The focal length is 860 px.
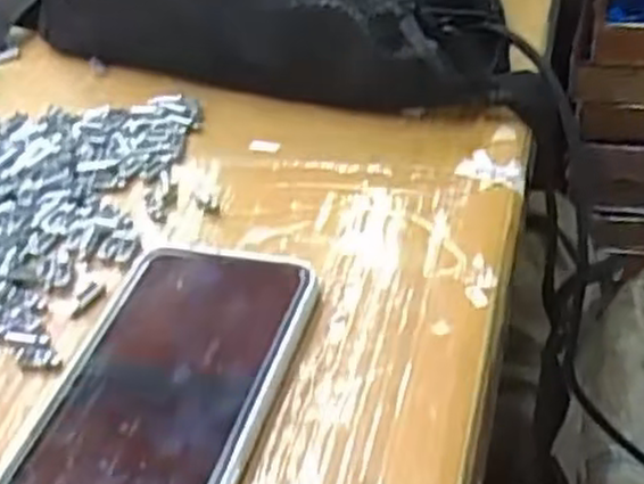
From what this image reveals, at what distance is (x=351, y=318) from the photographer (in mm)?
331

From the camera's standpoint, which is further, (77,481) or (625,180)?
(625,180)

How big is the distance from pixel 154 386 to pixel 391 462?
89 millimetres

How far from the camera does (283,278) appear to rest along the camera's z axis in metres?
0.341

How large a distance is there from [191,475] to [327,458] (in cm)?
4.5

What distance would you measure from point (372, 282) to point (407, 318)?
0.023 meters

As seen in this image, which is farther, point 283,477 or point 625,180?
point 625,180

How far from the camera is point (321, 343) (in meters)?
0.324

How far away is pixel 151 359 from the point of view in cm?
31.8

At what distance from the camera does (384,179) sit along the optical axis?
385 millimetres

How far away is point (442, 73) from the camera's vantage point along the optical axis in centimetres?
39.1

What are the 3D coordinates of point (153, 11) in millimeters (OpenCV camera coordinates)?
(-84, -115, 430)

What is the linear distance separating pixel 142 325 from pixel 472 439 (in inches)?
5.16

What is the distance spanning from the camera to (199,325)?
1.073 ft

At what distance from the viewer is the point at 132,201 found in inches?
15.85

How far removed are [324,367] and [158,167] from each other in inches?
5.95

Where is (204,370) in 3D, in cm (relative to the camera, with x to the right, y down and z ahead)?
(-4.2, 4.6, 31.2)

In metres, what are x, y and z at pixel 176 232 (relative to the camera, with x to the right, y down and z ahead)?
(-0.064, -0.004, 0.385)

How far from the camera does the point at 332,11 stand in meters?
0.385

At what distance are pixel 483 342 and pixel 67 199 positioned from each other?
0.208 m
